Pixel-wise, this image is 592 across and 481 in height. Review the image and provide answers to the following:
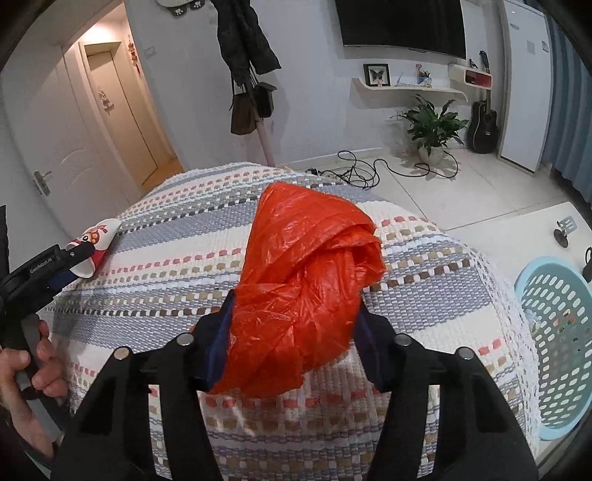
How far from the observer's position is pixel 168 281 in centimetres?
18.5

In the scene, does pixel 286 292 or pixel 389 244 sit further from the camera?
pixel 389 244

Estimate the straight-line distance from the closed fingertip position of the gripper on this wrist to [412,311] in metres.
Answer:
0.078

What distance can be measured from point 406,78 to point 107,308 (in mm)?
1957

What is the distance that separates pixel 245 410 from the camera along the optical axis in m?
0.108

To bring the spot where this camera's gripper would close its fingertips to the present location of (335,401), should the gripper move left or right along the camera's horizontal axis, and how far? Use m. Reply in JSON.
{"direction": "right", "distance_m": 0.022}

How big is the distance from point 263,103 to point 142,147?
2379 millimetres

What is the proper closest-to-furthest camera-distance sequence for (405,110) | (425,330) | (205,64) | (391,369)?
(391,369) < (425,330) < (205,64) < (405,110)

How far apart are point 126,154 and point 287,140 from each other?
208.3cm

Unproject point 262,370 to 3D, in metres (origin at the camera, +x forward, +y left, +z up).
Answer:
(0.094, 0.015, -0.061)

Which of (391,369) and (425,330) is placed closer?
(391,369)

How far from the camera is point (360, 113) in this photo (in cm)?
145.3

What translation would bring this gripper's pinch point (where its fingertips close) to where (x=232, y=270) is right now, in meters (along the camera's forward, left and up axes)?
(0.052, 0.053, 0.012)

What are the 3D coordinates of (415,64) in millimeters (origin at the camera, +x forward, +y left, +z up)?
(1148, -905, 1324)

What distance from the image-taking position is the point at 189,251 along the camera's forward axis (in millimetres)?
205

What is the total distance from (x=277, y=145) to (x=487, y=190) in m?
1.639

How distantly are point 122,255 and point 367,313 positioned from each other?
277mm

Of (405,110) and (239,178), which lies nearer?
(239,178)

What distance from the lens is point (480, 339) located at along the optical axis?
105 millimetres

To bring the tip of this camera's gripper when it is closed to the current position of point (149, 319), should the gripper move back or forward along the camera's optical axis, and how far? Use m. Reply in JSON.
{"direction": "forward", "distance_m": 0.030}

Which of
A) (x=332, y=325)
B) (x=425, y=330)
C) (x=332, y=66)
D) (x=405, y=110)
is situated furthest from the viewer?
(x=405, y=110)

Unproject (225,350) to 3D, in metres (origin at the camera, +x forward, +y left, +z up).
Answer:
(0.086, 0.030, -0.047)

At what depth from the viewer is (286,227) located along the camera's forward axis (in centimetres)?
11.7

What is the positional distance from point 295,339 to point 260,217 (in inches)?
2.80

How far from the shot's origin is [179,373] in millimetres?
57

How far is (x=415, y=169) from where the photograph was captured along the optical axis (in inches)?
58.74

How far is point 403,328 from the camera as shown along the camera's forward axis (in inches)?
5.01
